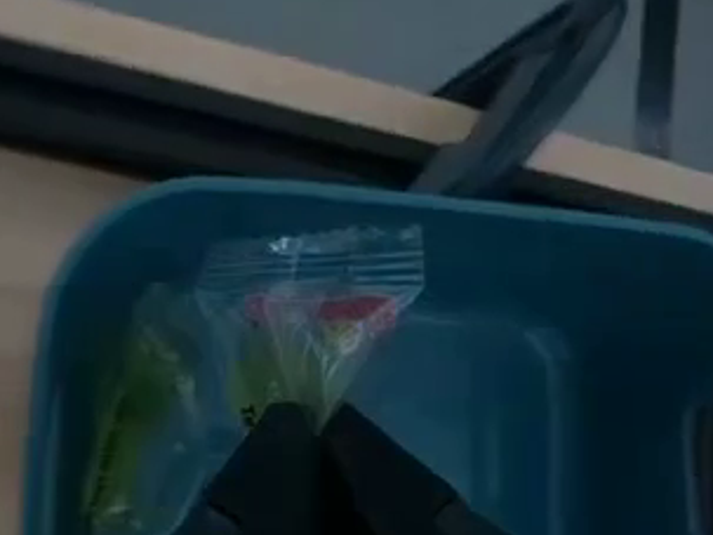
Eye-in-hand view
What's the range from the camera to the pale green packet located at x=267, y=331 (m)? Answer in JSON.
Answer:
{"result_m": 0.116}
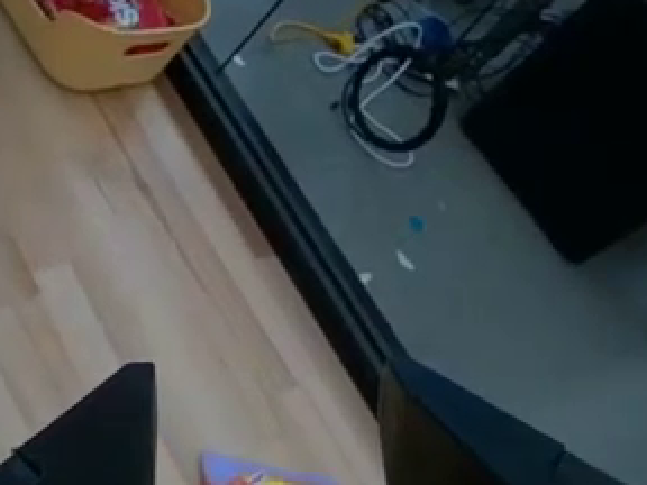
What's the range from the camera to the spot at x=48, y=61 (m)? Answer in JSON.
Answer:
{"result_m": 0.412}
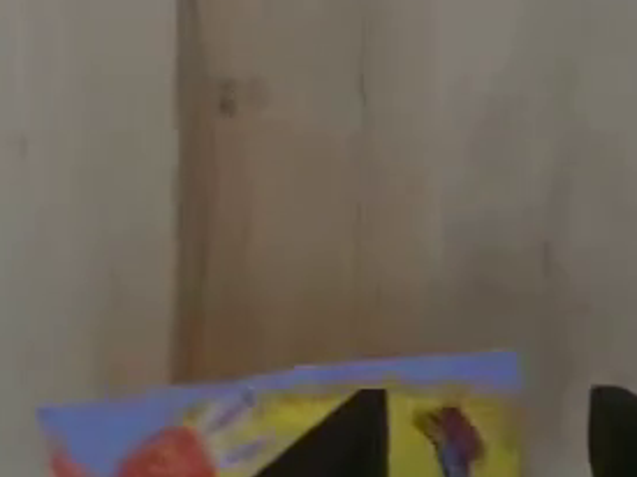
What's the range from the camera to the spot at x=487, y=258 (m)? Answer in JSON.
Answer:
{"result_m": 0.136}
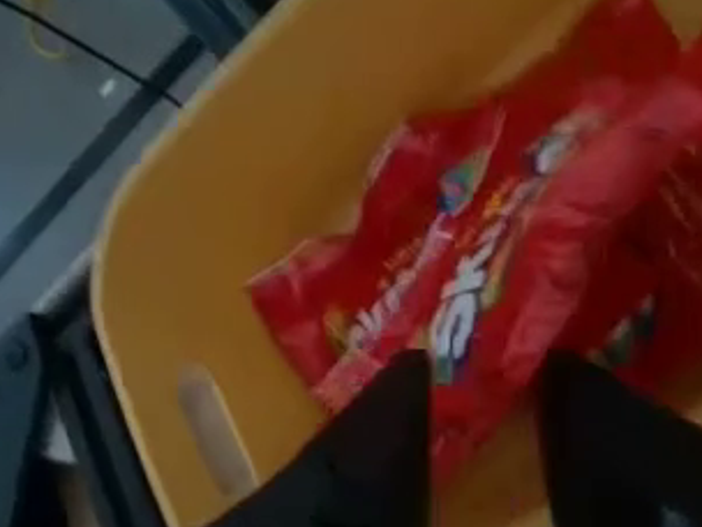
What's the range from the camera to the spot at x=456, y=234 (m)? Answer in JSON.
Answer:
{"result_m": 0.151}
